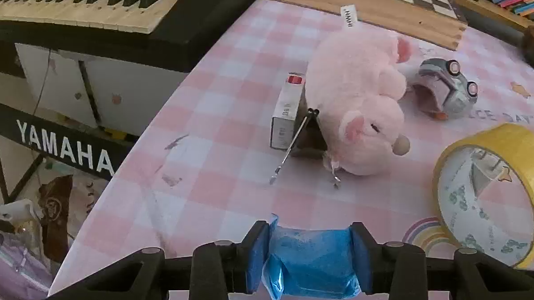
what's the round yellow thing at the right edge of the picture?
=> a roll of tape
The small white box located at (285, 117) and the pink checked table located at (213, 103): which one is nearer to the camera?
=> small white box
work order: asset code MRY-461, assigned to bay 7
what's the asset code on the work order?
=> MRY-461
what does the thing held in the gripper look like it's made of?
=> it looks like shiny, crinkly plastic.
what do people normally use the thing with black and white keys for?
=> playing music
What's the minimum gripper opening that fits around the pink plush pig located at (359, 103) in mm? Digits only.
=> 65
